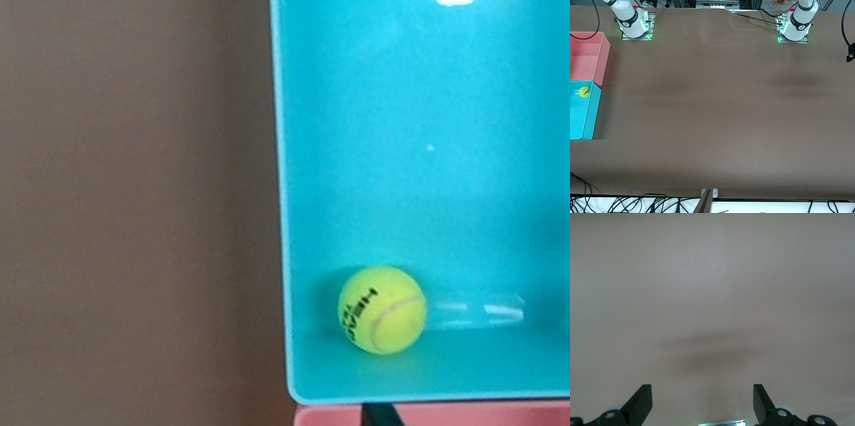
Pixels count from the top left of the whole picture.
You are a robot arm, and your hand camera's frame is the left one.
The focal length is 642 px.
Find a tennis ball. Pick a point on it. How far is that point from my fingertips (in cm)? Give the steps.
Where the fingertips would meet: at (178, 417), depth ~ 16.4 cm
Tennis ball: at (380, 311), depth ~ 47.2 cm
Ahead = object depth - fingertip depth = 47.2 - 16.4 = 30.8 cm
Right of the fingertips ~ 12.9 cm
Down from the fingertips ~ 3.4 cm
Total distance = sqrt(ahead**2 + right**2 + down**2) = sqrt(30.8**2 + 12.9**2 + 3.4**2) = 33.6 cm
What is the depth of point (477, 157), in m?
0.50
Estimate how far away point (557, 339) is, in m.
0.50
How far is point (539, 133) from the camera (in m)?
0.50
